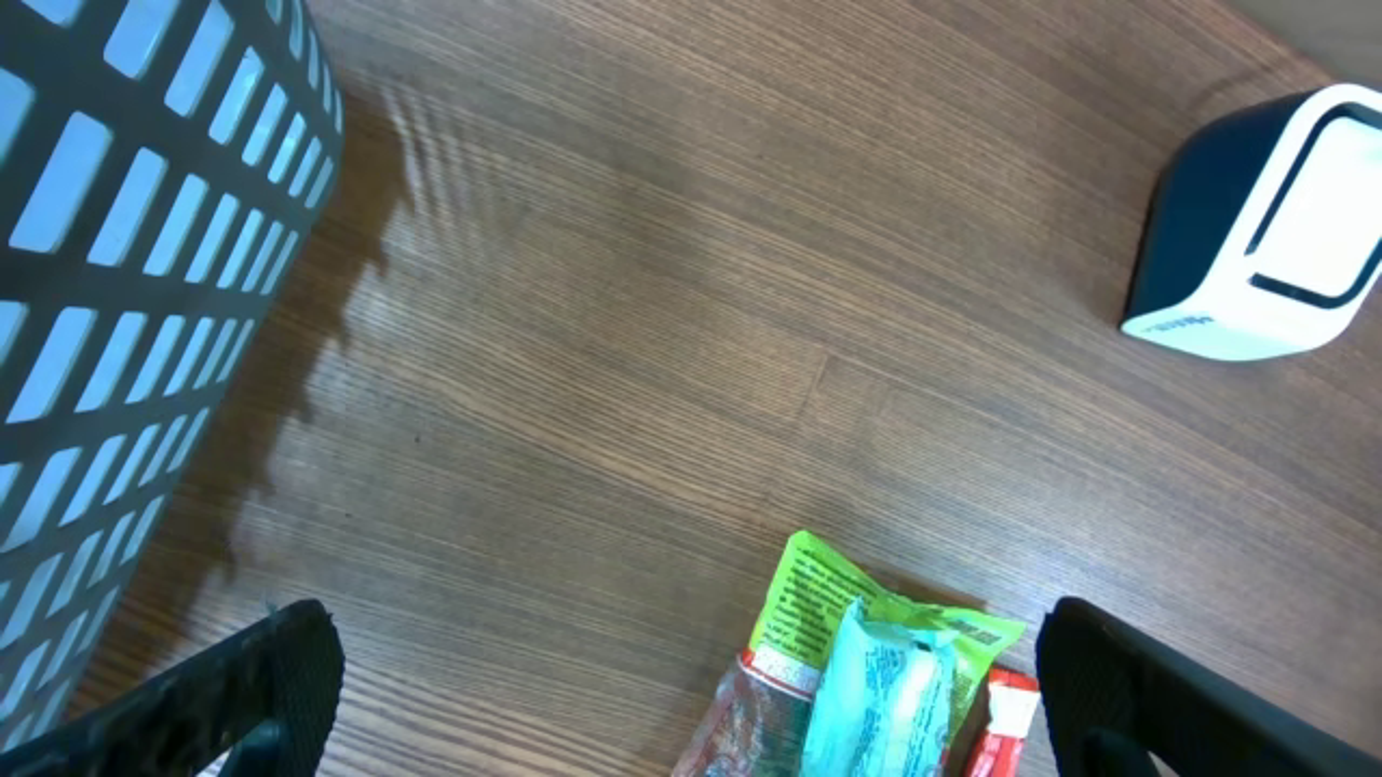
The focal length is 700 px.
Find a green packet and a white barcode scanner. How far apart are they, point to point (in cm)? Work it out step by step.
Green packet: pixel (817, 581), depth: about 33.6 cm
White barcode scanner: pixel (1259, 260), depth: about 32.3 cm
Gap in the image plane: about 25.5 cm
Depth gap = 33.6 - 32.3 = 1.3 cm
Distance = sqrt(gap in the image plane^2 + depth gap^2) = sqrt(25.5^2 + 1.3^2) = 25.5 cm
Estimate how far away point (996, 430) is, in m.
0.376
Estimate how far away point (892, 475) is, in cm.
36.6
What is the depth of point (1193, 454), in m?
0.403
